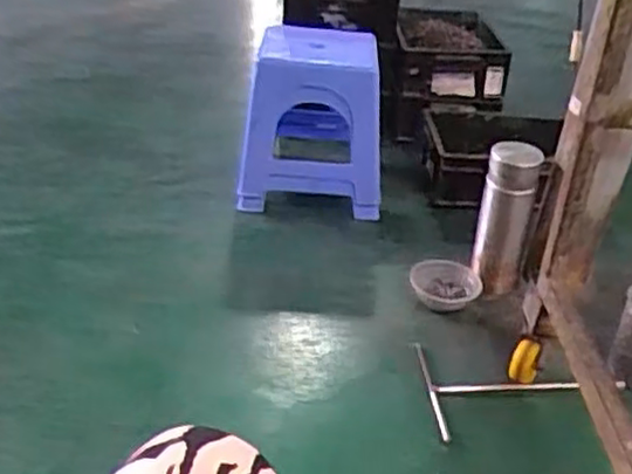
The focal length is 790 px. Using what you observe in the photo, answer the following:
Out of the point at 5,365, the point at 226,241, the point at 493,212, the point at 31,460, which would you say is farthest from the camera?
the point at 226,241

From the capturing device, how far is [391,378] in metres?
1.122

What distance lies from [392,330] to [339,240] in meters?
0.272

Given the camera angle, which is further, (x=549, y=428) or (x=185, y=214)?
(x=185, y=214)

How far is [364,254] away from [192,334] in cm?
36.1

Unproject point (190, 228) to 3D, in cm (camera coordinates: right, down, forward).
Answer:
(-22.4, -1.4, 145.3)

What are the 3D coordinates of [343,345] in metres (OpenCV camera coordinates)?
(0.041, 0.163, 1.187)

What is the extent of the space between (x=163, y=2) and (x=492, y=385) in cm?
194.8

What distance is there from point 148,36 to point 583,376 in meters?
1.666

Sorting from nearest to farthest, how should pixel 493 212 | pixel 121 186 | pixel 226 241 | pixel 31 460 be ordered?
pixel 31 460
pixel 493 212
pixel 226 241
pixel 121 186

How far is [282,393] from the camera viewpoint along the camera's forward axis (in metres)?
1.089

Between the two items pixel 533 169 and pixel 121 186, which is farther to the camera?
pixel 121 186

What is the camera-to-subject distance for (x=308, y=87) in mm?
1385

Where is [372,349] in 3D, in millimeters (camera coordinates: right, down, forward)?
(85, 167, 1175)

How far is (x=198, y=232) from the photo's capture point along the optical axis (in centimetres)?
144.0

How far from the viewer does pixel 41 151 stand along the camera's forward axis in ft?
5.425

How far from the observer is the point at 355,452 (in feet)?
3.294

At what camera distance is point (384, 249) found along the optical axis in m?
1.419

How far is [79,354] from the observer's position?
3.794 feet

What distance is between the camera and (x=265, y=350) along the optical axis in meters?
1.152

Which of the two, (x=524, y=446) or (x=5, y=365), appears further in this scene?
(x=5, y=365)

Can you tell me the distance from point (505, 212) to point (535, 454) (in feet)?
1.362

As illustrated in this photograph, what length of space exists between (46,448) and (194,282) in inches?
15.80
